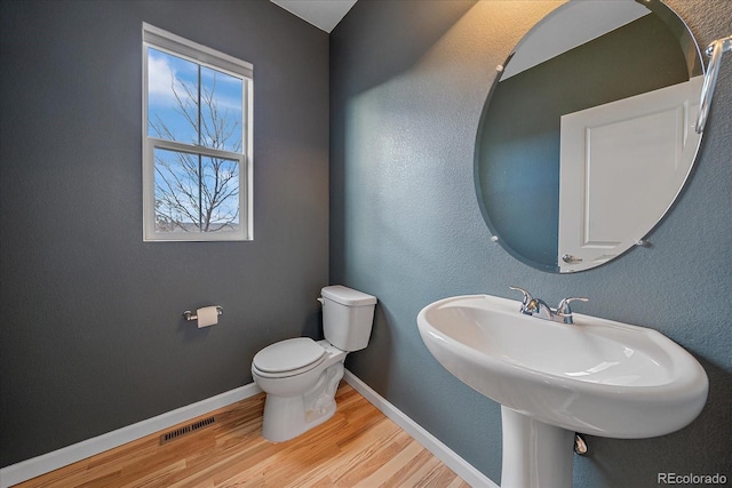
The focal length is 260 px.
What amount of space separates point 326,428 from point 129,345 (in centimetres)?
114

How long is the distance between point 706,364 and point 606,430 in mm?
431

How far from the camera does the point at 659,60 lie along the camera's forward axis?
73cm

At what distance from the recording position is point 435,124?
125 centimetres

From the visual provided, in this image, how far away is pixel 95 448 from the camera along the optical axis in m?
1.27

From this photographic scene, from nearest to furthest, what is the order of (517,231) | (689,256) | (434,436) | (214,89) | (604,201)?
1. (689,256)
2. (604,201)
3. (517,231)
4. (434,436)
5. (214,89)

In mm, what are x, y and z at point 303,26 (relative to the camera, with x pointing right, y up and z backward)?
(-444, 1548, -1842)

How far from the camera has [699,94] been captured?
0.66 meters

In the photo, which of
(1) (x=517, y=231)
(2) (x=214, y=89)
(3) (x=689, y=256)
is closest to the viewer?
(3) (x=689, y=256)

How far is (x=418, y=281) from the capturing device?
1364mm

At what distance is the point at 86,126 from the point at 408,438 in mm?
2237

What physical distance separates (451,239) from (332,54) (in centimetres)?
172

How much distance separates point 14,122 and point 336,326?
1.75 metres

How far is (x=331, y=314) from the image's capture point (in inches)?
67.2

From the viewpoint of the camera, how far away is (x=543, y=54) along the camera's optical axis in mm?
933

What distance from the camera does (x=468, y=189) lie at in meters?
1.13

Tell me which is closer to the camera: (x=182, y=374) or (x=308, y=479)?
(x=308, y=479)

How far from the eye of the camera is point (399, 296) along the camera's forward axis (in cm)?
147

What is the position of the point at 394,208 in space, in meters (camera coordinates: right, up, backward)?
(0.16, 0.20, -1.49)

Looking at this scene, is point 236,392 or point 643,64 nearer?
point 643,64

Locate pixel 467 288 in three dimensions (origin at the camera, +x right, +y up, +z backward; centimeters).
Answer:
(45, -20, -114)

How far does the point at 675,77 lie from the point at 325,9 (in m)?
1.91

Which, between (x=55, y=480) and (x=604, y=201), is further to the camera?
(x=55, y=480)
